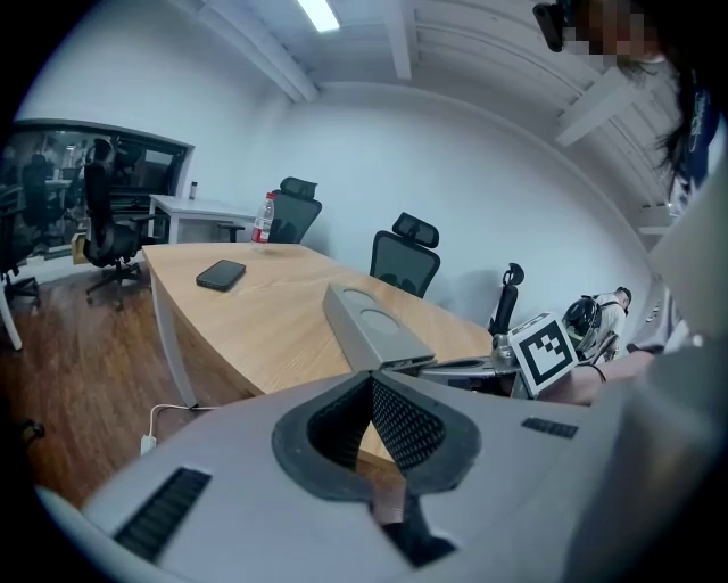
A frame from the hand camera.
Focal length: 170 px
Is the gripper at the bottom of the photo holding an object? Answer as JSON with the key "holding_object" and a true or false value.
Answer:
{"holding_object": false}
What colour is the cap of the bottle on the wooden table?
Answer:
Red
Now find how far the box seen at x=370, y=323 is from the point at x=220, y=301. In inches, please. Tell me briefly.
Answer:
~11.3in
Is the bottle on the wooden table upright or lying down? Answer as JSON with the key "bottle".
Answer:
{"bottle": "upright"}
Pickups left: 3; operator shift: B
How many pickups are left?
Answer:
3 pickups
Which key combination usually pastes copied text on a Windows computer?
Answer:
Ctrl+V
